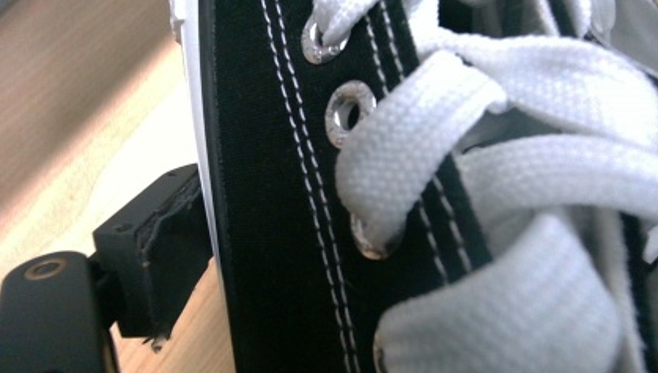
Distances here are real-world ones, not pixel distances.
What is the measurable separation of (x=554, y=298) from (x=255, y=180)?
2.20 inches

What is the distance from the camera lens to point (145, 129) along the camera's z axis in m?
0.159

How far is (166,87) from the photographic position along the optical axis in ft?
0.536

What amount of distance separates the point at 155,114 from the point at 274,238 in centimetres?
12.3

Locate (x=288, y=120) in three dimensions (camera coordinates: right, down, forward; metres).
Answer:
(-0.008, -0.013, 0.068)

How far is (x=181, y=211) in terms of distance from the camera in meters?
0.080

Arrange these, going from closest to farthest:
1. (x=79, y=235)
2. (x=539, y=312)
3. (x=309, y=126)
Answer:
(x=539, y=312), (x=309, y=126), (x=79, y=235)

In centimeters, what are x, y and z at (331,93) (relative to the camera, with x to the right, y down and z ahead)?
(0.0, -1.7, 6.3)

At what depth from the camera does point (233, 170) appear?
7.5cm

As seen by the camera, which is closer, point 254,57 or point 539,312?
point 539,312

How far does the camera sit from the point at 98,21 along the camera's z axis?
16.0 cm

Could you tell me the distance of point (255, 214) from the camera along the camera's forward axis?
0.240 feet

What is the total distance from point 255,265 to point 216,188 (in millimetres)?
20

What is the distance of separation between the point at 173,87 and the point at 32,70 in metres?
0.059

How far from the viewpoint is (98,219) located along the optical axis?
151 millimetres

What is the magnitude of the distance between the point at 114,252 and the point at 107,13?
0.147 metres

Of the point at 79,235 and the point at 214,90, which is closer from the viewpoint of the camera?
the point at 214,90

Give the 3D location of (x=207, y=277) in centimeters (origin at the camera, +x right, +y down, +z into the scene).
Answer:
(-5.6, 4.2, 15.7)

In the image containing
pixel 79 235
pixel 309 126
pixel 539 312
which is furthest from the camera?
pixel 79 235

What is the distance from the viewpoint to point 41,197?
14.7 cm

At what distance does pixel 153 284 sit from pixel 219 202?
22mm

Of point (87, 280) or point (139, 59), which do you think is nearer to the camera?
point (87, 280)

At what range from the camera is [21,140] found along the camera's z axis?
148 mm
